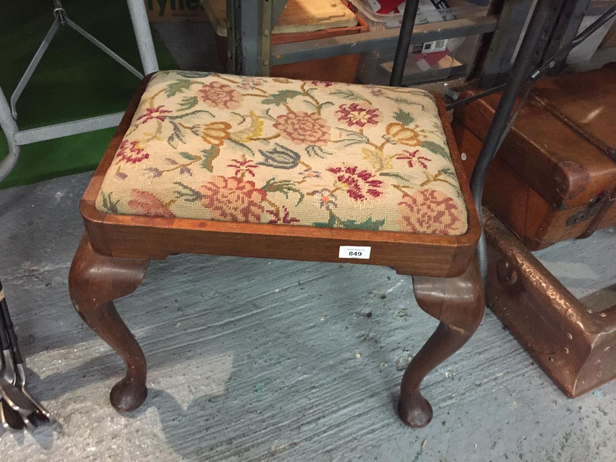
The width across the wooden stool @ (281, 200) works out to 20 inches.
